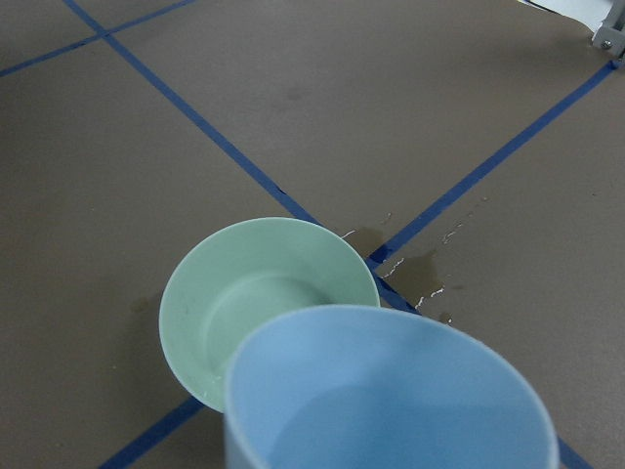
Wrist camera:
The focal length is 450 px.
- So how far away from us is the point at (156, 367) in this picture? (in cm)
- 27.3 cm
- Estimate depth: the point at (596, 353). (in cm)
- 27.5 cm
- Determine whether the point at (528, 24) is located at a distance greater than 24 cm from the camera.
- yes
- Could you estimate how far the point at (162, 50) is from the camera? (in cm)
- 47.7 cm
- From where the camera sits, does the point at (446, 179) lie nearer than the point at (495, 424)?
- no
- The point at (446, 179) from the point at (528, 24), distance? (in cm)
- 26.5 cm
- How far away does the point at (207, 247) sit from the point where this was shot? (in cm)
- 27.3 cm
